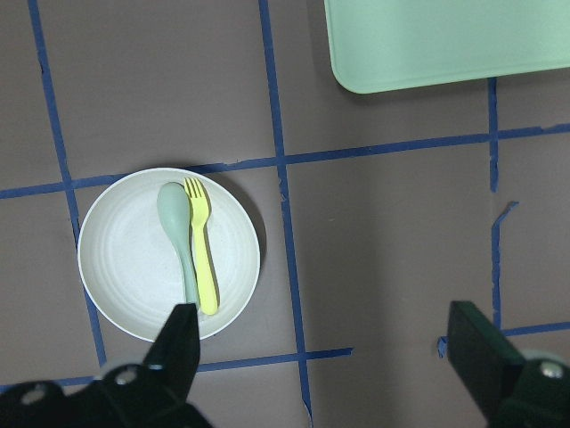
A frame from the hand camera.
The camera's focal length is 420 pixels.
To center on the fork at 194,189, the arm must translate left.
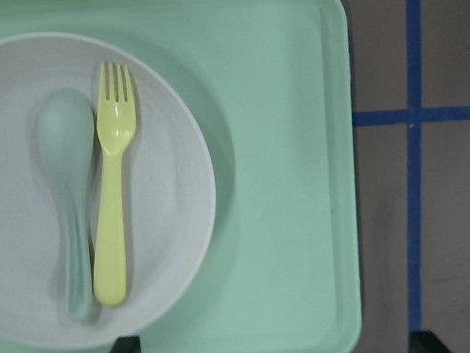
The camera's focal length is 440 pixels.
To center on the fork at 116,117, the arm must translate left.
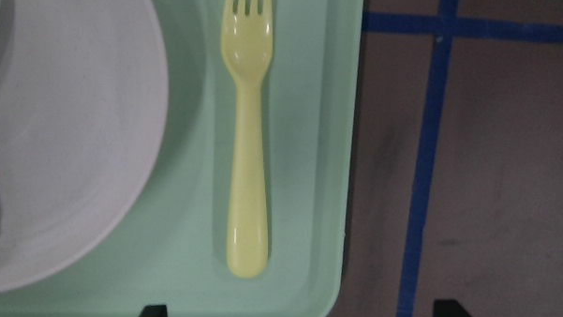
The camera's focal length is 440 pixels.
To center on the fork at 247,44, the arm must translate left.
